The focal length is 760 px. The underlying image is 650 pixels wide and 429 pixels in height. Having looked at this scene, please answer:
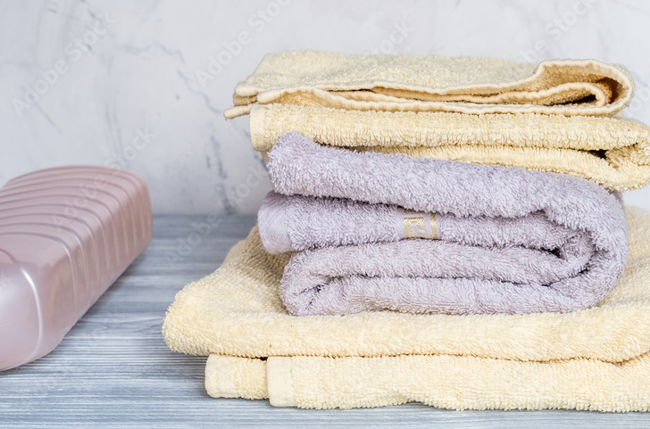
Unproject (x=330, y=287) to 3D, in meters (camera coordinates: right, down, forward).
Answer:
(0.00, 0.06, 0.64)

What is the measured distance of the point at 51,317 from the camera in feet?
2.18

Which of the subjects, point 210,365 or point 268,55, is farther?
point 268,55

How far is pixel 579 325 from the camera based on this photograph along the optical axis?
0.58 m

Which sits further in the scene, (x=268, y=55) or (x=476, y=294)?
(x=268, y=55)

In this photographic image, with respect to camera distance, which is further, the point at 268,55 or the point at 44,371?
the point at 268,55

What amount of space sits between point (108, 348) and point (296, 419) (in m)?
0.23

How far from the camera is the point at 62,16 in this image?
1072 millimetres

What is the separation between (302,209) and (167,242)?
44cm

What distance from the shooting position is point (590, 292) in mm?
607

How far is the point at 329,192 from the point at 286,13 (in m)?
0.52

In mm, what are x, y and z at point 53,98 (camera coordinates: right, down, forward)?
(-402, -172, 1108)

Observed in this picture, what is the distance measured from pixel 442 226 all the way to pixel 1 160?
800 millimetres

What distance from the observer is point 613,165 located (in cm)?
63

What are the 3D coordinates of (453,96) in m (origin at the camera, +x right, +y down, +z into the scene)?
(0.11, -0.10, 0.65)

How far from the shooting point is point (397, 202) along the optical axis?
0.60 meters

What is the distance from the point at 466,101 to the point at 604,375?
0.25m

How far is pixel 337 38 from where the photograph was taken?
1.06 m

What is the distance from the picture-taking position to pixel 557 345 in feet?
1.90

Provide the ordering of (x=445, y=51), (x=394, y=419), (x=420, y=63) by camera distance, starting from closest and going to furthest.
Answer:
1. (x=394, y=419)
2. (x=420, y=63)
3. (x=445, y=51)

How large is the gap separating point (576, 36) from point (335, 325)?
2.14ft

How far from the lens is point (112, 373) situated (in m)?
0.66

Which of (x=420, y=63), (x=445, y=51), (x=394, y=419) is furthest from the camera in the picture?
(x=445, y=51)
